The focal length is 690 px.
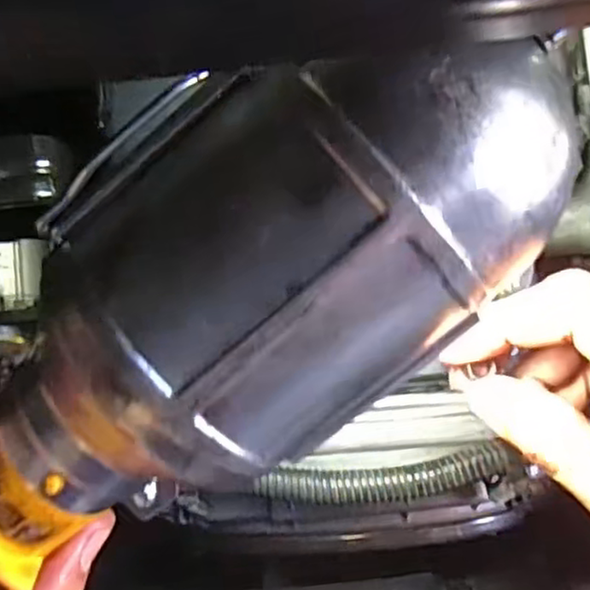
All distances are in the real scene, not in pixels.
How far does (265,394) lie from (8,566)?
0.086 m

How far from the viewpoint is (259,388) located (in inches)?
5.87

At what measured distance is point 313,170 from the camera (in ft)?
0.448

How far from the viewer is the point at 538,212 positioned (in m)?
0.152

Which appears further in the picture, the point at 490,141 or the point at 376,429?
the point at 376,429

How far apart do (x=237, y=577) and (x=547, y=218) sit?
0.323 m

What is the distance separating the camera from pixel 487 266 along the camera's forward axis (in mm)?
149

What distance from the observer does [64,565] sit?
19.2cm

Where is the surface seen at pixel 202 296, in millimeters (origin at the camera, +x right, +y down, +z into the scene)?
(-20, 0, 145)

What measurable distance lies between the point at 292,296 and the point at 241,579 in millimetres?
315

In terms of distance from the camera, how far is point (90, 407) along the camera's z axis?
152 millimetres

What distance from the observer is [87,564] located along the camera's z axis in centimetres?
20.1

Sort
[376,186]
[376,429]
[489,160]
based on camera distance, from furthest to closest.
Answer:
[376,429] → [489,160] → [376,186]

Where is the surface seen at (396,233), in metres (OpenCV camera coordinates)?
(0.020, -0.012, 0.138)

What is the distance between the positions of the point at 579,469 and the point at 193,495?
0.161m

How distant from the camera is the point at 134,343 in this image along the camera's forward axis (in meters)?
0.144

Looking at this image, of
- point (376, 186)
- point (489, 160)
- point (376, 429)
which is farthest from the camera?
point (376, 429)

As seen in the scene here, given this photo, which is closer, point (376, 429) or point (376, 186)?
point (376, 186)

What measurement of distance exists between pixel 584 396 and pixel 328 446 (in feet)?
0.356

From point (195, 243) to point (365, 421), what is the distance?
0.621 feet

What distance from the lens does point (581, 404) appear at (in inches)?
10.53

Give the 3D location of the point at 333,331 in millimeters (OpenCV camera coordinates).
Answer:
(8, 7, 146)
